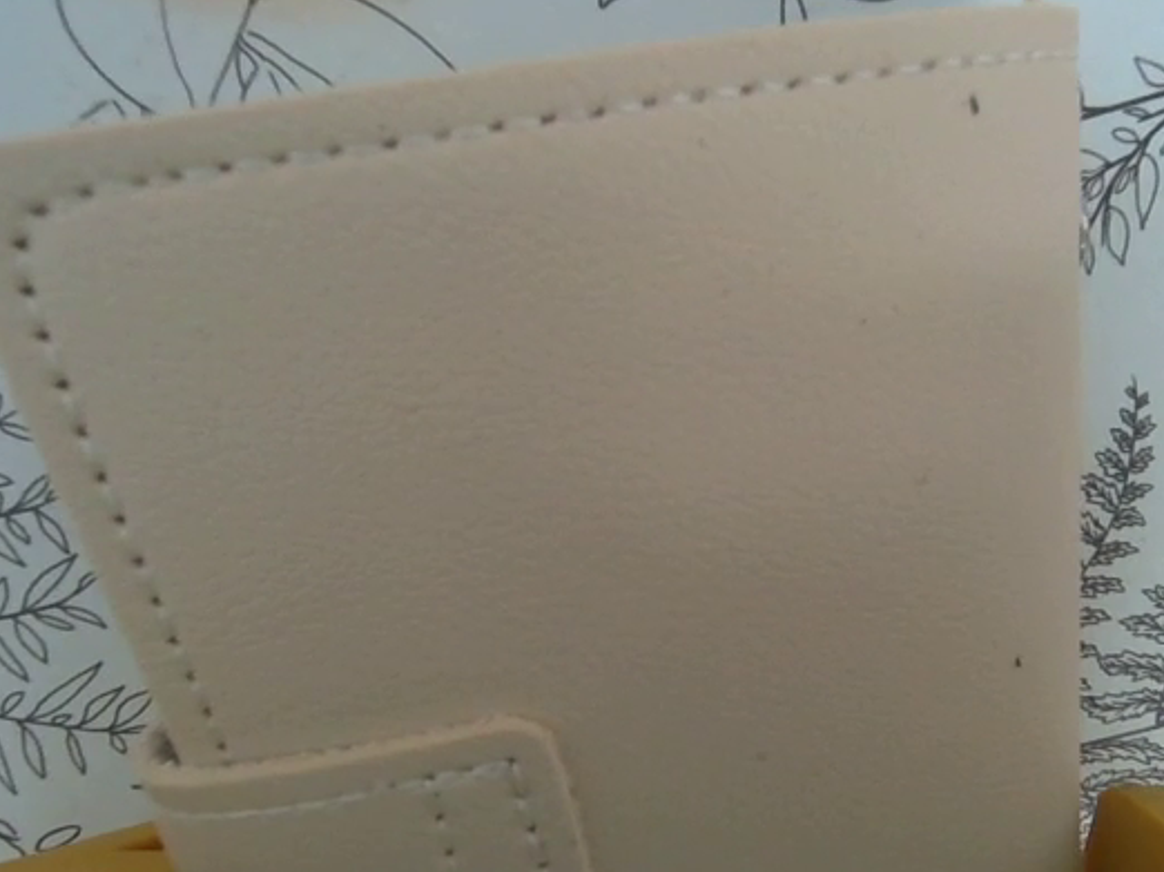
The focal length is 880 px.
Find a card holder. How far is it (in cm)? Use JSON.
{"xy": [598, 485], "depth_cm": 6.1}
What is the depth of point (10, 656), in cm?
8.6
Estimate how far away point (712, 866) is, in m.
0.07
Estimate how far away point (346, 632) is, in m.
0.06
